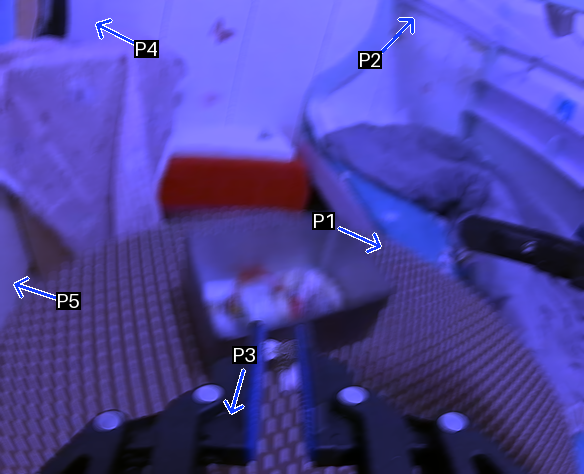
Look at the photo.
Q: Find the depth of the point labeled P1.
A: ~39.8 cm
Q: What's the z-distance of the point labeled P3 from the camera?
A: ~7.4 cm
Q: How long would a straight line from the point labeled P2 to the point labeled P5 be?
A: ~221.5 cm
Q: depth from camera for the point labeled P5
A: ~81.3 cm
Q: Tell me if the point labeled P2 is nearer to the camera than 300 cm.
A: yes
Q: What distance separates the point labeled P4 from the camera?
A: ~103.6 cm
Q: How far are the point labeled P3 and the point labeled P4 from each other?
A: ~163.8 cm
